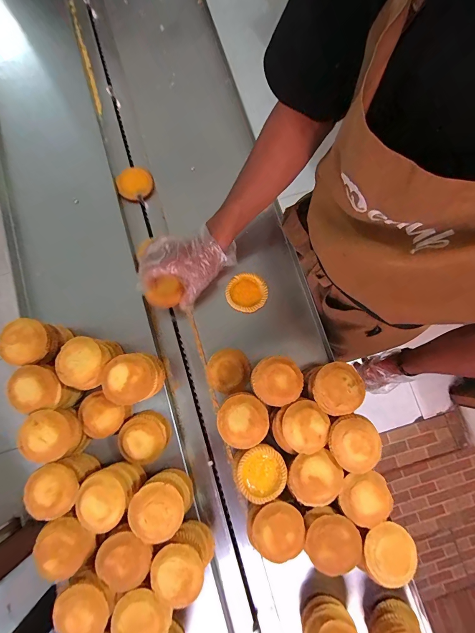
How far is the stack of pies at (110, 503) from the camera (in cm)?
43.4
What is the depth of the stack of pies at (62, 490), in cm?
43.6
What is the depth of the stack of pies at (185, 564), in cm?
42.1
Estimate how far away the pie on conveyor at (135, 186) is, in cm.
58.7
